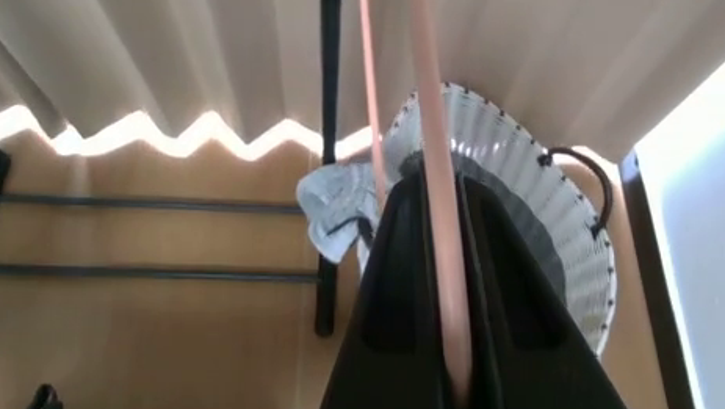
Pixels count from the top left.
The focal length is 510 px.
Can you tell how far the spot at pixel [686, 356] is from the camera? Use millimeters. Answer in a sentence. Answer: Relative to the camera, the spot at pixel [686, 356] sits at a depth of 956 millimeters.
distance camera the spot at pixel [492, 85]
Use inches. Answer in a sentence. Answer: The spot at pixel [492, 85] lies at roughly 41.0 inches from the camera.
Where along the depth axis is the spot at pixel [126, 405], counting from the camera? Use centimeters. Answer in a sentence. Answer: The distance between the lens and the spot at pixel [126, 405] is 95.3 centimeters.
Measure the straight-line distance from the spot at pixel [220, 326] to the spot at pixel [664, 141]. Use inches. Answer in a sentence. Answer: The distance of the spot at pixel [220, 326] from the spot at pixel [664, 141] is about 39.5 inches.
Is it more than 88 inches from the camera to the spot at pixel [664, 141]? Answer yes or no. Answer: No
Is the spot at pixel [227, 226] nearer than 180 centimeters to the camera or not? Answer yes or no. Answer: Yes
